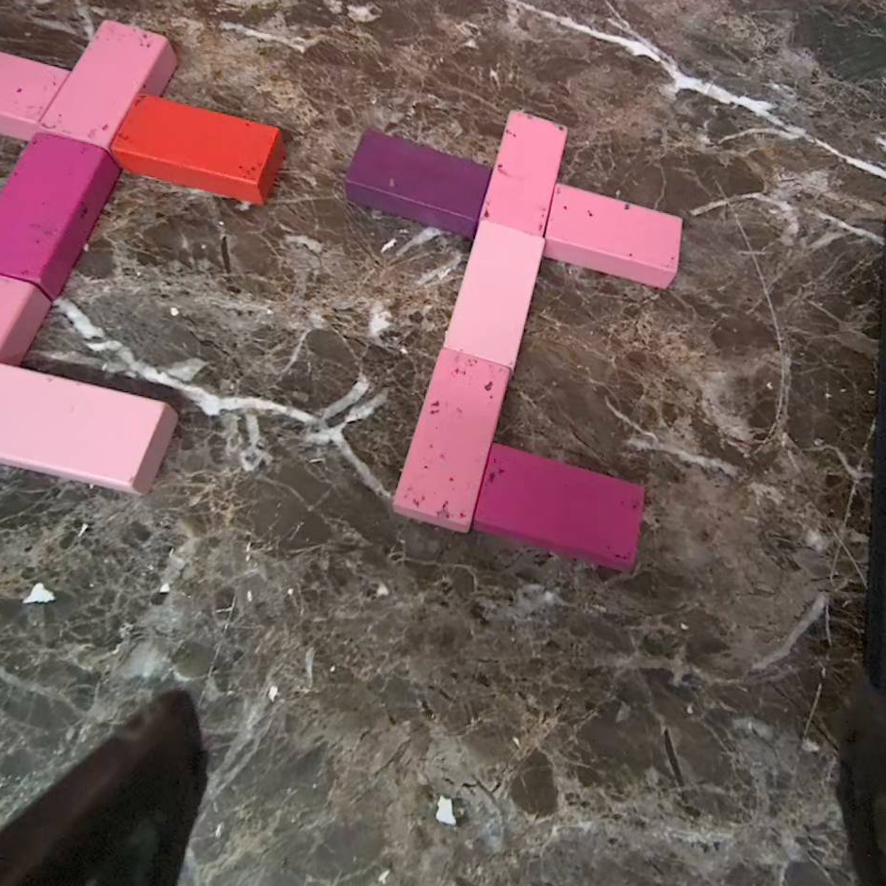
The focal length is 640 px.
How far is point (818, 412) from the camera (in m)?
0.283
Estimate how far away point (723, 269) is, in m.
0.303
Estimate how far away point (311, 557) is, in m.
0.227
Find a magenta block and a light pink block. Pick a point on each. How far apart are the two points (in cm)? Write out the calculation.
Magenta block: pixel (56, 191), depth ≈ 24.7 cm
Light pink block: pixel (445, 463), depth ≈ 23.3 cm
Difference across the image ≈ 18.1 cm
Depth difference = 24.7 - 23.3 = 1.4 cm
Total distance = sqrt(difference across the image^2 + depth difference^2) = sqrt(18.1^2 + 1.4^2) = 18.2 cm
